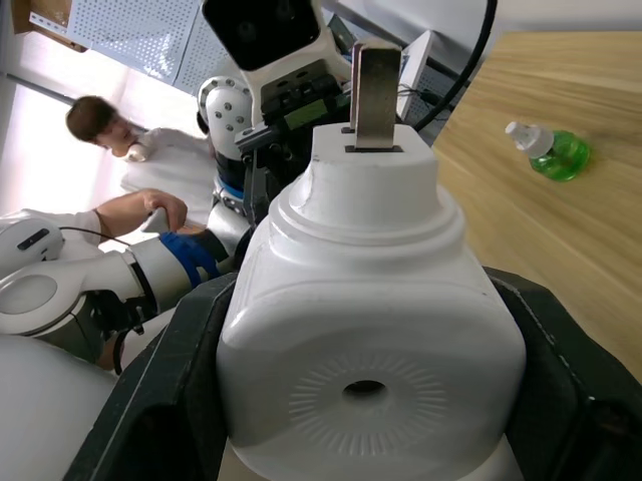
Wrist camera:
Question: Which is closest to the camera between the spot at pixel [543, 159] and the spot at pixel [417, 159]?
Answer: spot at pixel [417, 159]

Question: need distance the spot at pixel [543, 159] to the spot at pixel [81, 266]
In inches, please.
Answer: 16.6

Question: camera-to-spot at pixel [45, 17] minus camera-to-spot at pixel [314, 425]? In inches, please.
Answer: 45.7

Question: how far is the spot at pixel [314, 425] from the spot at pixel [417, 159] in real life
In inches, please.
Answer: 2.1

